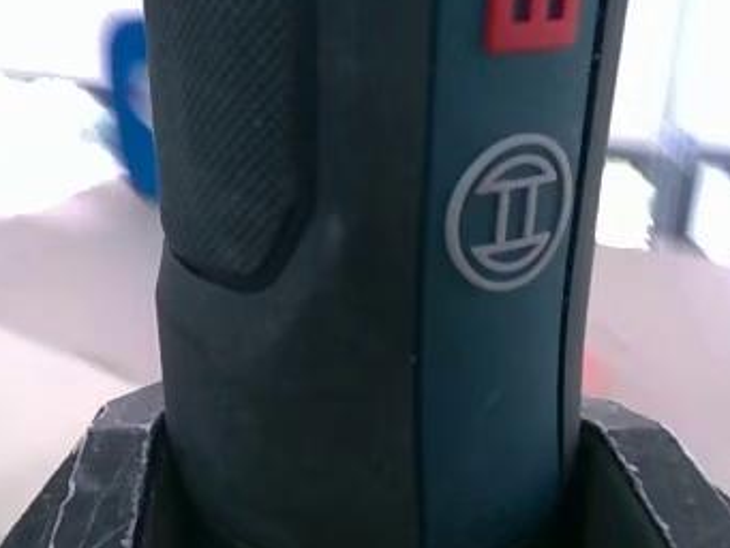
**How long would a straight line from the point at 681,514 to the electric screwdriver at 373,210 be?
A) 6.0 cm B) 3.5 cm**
B) 3.5 cm

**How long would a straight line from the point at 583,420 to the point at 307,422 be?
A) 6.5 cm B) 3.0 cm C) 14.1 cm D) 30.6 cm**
B) 3.0 cm

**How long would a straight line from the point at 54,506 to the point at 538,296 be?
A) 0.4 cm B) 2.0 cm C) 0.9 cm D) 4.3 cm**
D) 4.3 cm

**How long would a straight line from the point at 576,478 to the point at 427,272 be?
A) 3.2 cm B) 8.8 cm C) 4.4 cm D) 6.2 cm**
A) 3.2 cm

